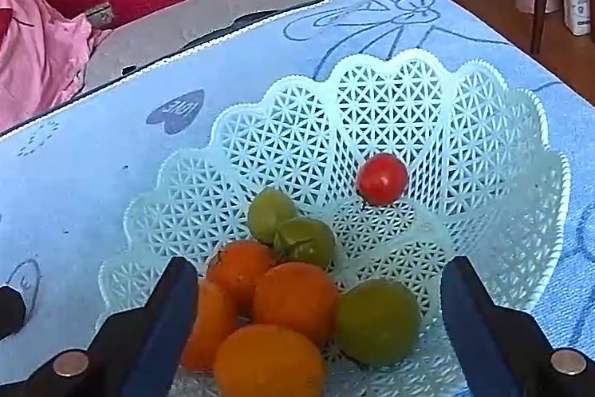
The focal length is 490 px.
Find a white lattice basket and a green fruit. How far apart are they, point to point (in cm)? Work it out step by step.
White lattice basket: at (486, 194), depth ≈ 21.9 cm
Green fruit: at (376, 324), depth ≈ 17.7 cm
Gap in the image plane ≈ 7.3 cm
Depth gap = 21.9 - 17.7 = 4.2 cm
Distance = √(gap in the image plane² + depth gap²) = √(7.3² + 4.2²) = 8.4 cm
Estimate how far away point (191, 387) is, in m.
0.181
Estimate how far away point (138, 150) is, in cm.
41.4
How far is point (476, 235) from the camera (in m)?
0.214
